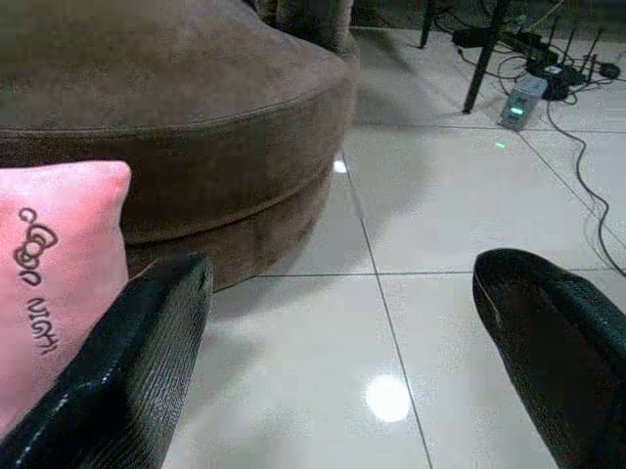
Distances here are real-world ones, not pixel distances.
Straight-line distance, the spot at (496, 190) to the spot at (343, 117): 0.554 m.
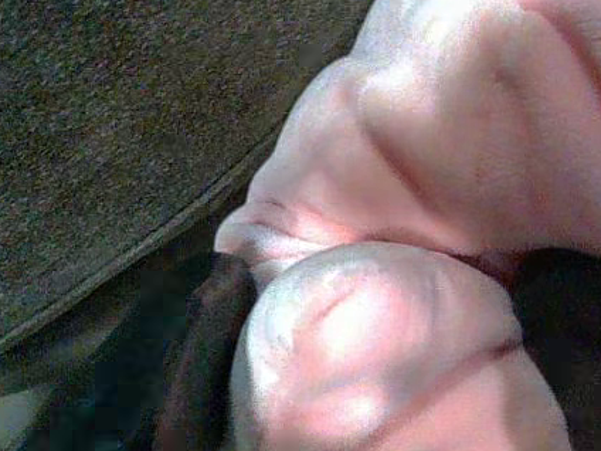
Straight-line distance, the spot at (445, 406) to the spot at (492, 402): 0.008 m.
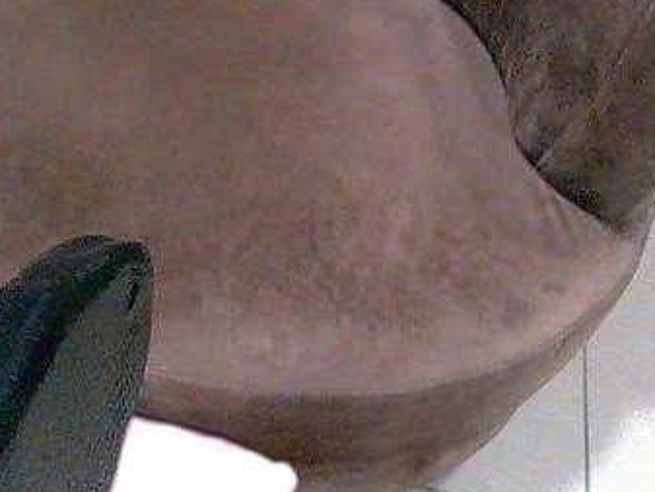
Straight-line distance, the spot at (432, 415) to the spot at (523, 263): 0.131 m.
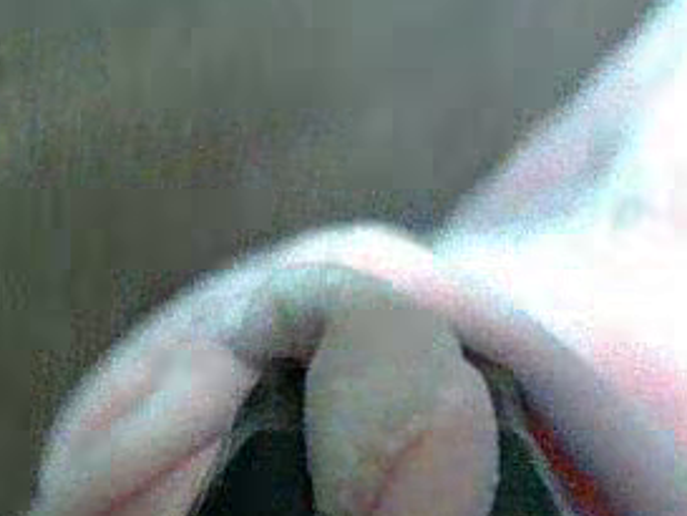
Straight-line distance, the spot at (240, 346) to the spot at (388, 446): 0.031 m.
